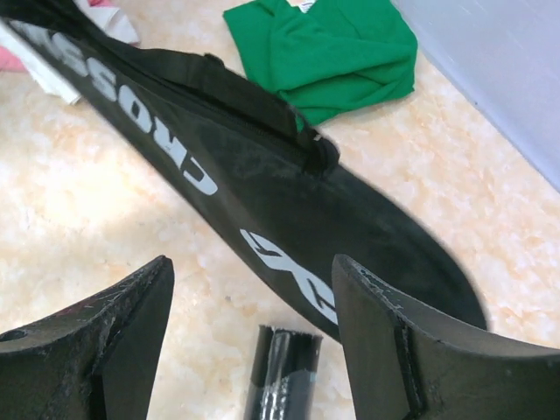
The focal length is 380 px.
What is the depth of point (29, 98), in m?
0.500
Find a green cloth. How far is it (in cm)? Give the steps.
Location: (331, 56)
Opposite edges: (242, 62), (414, 62)
Size in pixels = 414 - 242 = 172 px
Real size ~ 22.8 cm
Distance = focal length * real size / size in pixels = 380 * 22.8 / 172 = 50.4 cm
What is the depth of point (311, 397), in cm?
36.8
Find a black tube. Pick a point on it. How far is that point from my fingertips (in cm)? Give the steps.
Where the fingertips would meet: pixel (252, 264), depth ~ 14.9 cm
Black tube: pixel (286, 352), depth ~ 36.5 cm
Forward = object depth - fingertip depth = 36.5 - 14.9 = 21.6 cm
Right of the fingertips ~ 2.7 cm
Down from the fingertips ~ 11.4 cm
Straight-line distance = sqrt(forward**2 + right**2 + down**2) = sqrt(21.6**2 + 2.7**2 + 11.4**2) = 24.6 cm
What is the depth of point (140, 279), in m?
0.114
